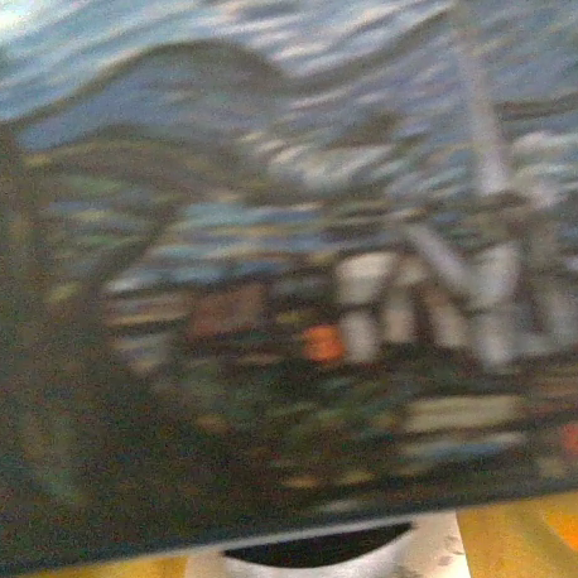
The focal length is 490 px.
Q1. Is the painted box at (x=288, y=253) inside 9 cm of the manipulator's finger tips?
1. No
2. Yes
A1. 2

